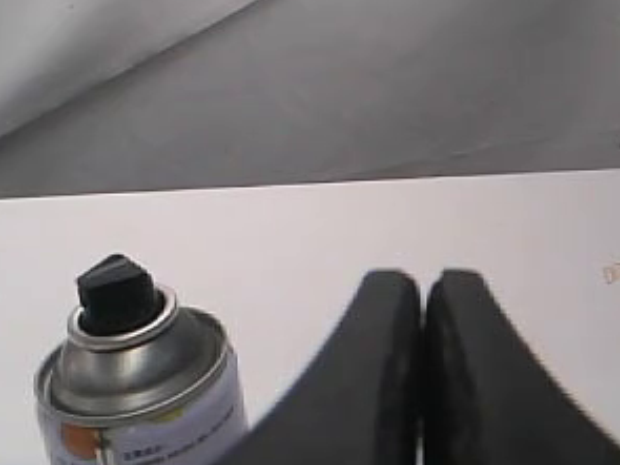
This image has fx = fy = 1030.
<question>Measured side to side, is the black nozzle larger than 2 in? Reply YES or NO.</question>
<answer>NO</answer>
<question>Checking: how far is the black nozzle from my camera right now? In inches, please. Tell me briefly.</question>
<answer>11.9 in.</answer>
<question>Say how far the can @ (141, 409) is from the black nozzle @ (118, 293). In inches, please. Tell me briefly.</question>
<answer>Roughly 1.4 in.</answer>
